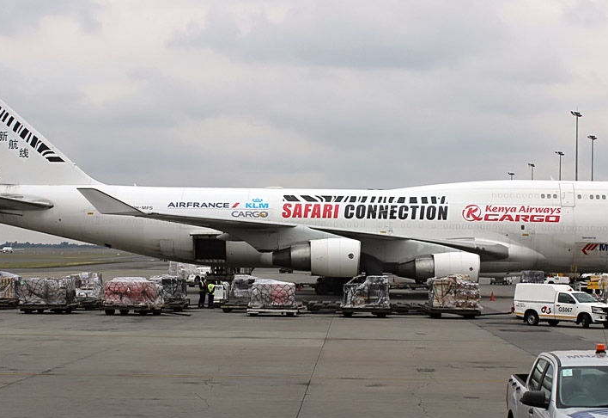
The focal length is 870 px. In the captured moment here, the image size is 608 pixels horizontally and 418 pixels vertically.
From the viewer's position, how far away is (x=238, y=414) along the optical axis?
13.0m

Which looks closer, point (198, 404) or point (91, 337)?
point (198, 404)

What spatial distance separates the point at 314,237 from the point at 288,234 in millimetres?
1185

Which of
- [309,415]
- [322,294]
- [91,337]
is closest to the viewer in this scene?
[309,415]

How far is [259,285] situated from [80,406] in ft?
67.8

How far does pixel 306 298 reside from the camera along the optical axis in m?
44.2

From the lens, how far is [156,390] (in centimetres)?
1517

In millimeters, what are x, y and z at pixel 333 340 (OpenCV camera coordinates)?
(840, 3713, 24501)

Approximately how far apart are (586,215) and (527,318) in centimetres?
940

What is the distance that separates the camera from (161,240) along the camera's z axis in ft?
132

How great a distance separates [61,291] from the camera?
34.7m

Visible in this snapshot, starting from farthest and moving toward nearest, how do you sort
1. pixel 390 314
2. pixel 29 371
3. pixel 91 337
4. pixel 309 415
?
1. pixel 390 314
2. pixel 91 337
3. pixel 29 371
4. pixel 309 415

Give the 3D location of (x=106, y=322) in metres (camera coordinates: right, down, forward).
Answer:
(-6.76, 3.91, 29.88)

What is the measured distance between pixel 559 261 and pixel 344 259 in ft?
34.9

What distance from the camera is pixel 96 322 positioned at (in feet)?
97.8

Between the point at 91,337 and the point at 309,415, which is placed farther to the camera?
the point at 91,337

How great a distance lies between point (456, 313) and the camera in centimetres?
3336

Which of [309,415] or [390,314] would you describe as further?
[390,314]

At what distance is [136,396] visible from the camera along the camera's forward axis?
1460cm

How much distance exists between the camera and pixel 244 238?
3855 centimetres

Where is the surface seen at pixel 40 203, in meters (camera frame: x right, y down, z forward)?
(-11.99, -0.25, 39.88)

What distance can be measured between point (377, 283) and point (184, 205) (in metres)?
11.0

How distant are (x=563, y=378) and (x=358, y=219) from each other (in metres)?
31.0
